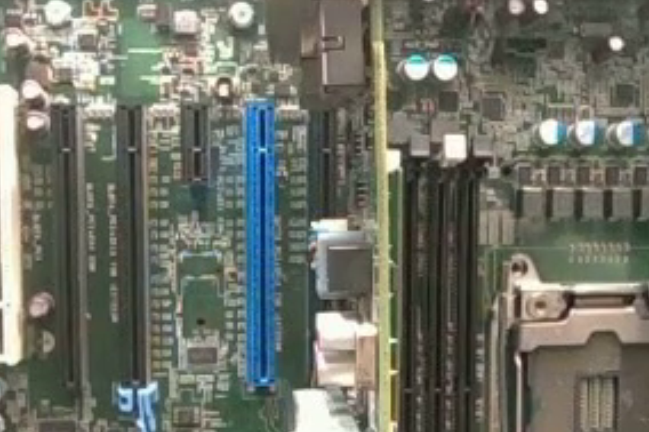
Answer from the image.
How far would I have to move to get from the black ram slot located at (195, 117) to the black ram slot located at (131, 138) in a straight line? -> Around 2.2 centimeters
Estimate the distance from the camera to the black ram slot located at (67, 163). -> Around 28.7 centimeters
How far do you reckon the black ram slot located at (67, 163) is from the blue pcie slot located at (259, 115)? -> Around 6.3 centimeters
